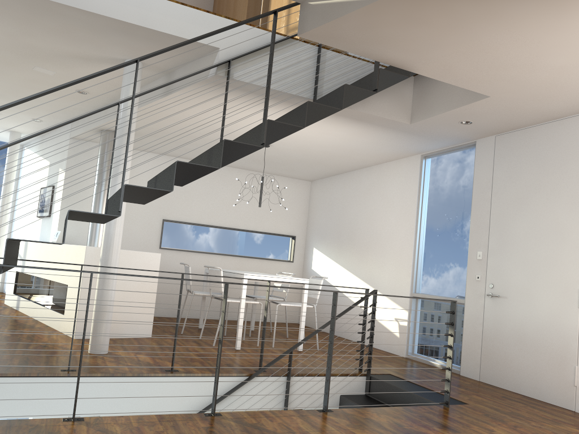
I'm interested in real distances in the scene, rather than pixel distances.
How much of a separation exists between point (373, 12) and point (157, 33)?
5.62 ft

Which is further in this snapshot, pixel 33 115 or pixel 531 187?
pixel 33 115

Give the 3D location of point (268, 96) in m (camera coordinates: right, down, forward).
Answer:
(-0.12, -0.77, 2.91)

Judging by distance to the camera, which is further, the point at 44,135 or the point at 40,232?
the point at 44,135

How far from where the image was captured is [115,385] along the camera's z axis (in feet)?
11.1

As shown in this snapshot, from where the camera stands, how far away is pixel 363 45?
119 inches

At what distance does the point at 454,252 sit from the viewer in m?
4.93

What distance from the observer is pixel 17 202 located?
804 cm

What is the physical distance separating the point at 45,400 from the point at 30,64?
2965 millimetres

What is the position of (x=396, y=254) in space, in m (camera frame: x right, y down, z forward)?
(1.20, 0.27, 5.66)

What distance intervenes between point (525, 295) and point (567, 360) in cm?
59

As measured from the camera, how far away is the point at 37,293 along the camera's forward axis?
18.4 ft

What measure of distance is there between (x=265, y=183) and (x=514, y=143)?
3.92 metres

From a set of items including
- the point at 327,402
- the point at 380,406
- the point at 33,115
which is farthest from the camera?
the point at 33,115

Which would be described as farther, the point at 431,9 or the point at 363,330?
the point at 363,330

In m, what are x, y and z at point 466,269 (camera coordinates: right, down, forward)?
(1.68, 0.37, 4.76)

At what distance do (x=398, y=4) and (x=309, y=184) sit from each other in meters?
5.30

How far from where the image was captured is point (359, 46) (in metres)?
3.05

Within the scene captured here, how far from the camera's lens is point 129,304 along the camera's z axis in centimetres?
485

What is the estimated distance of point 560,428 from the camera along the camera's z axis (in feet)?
10.1

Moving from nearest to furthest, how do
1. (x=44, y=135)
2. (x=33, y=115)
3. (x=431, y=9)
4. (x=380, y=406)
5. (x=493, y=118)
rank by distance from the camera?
(x=431, y=9), (x=380, y=406), (x=493, y=118), (x=33, y=115), (x=44, y=135)

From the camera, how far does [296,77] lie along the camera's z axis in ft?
13.2

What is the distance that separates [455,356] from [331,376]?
56.4 inches
